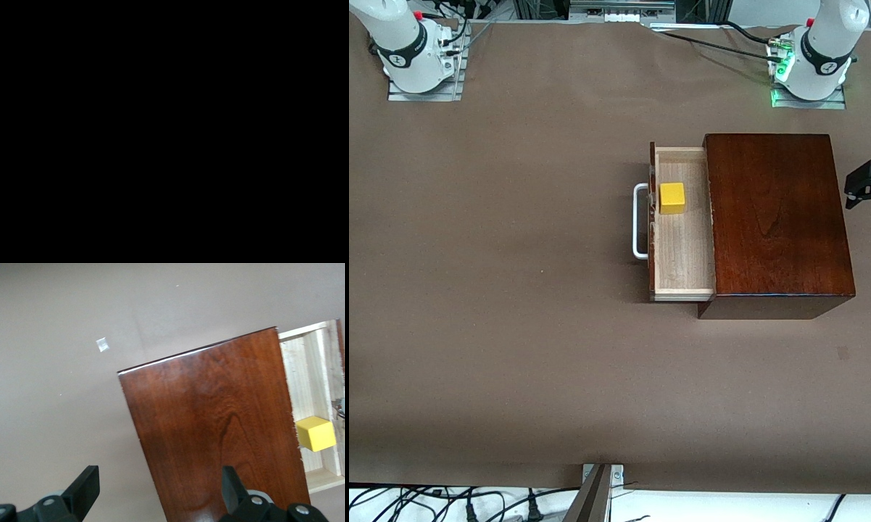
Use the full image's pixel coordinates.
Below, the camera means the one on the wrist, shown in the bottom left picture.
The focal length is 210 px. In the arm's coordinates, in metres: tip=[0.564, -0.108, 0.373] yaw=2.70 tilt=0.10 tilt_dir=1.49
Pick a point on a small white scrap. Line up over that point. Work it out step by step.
Small white scrap: at (103, 345)
Where the gripper would land: (163, 414)
Offset right in the picture ≈ -0.149 m
Offset up in the picture ≈ 0.120 m
Picture right, in the arm's axes = (cos(yaw), sin(yaw)) = (cos(2.70), sin(2.70)) = (-0.904, 0.427)
Picture up, in the arm's axes = (-sin(yaw), cos(yaw)) = (-0.427, -0.904)
Move = offset right * picture right + offset up * picture up = -0.149 * (-0.904, 0.427) + 0.120 * (-0.427, -0.904) = (0.083, -0.172) m
New position = tip + move = (0.564, -0.108) + (0.083, -0.172) = (0.647, -0.280) m
Length of the move = sqrt(0.083^2 + (-0.172)^2) = 0.191 m
Lined up before the move (within 0.02 m)? 0.191 >= 0.02, so no
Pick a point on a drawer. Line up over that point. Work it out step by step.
Drawer: at (309, 366)
Where the gripper would land: (163, 414)
Offset right in the picture ≈ 0.293 m
Offset up in the picture ≈ 0.066 m
Picture right, in the arm's axes = (cos(yaw), sin(yaw)) = (cos(2.70), sin(2.70)) = (-0.904, 0.427)
Picture up, in the arm's axes = (-sin(yaw), cos(yaw)) = (-0.427, -0.904)
Move = offset right * picture right + offset up * picture up = 0.293 * (-0.904, 0.427) + 0.066 * (-0.427, -0.904) = (-0.293, 0.065) m
New position = tip + move = (0.564, -0.108) + (-0.293, 0.065) = (0.271, -0.043) m
Length of the move = sqrt((-0.293)^2 + 0.065^2) = 0.300 m
Lined up before the move (within 0.02 m)? 0.300 >= 0.02, so no
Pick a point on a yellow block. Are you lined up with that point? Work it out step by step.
Yellow block: at (316, 433)
Where the gripper would land: (163, 414)
Offset right in the picture ≈ 0.289 m
Offset up in the picture ≈ -0.058 m
Picture right, in the arm's axes = (cos(yaw), sin(yaw)) = (cos(2.70), sin(2.70)) = (-0.904, 0.427)
Picture up, in the arm's axes = (-sin(yaw), cos(yaw)) = (-0.427, -0.904)
Move = offset right * picture right + offset up * picture up = 0.289 * (-0.904, 0.427) + (-0.058) * (-0.427, -0.904) = (-0.236, 0.176) m
New position = tip + move = (0.564, -0.108) + (-0.236, 0.176) = (0.328, 0.068) m
Length of the move = sqrt((-0.236)^2 + 0.176^2) = 0.294 m
Lined up (within 0.02 m)? 0.294 >= 0.02, so no
